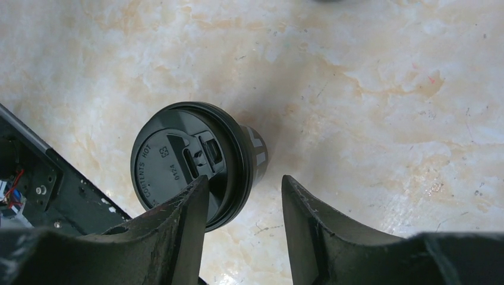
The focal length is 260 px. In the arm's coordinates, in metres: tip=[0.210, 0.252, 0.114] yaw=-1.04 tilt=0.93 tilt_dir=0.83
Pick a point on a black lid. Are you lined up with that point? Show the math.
Black lid: at (191, 142)
Going straight down, the gripper lands at: (251, 177)
Error right in the picture: about -0.036 m
Error up in the picture: about 0.021 m
Picture right, in the arm's axes = (cos(yaw), sin(yaw)) = (cos(-1.04), sin(-1.04)) = (0.506, -0.862)
Picture up, in the arm's axes = (-sin(yaw), cos(yaw)) = (0.862, 0.506)
Move = error right * picture right + error up * picture up = -0.036 * (0.506, -0.862) + 0.021 * (0.862, 0.506) = (0.000, 0.042) m
Goal = tip + move = (0.210, 0.252) + (0.000, 0.042) = (0.210, 0.294) m
Length of the move = sqrt(0.000^2 + 0.042^2) = 0.042 m
Lined up (within 0.02 m)? 0.042 >= 0.02, so no
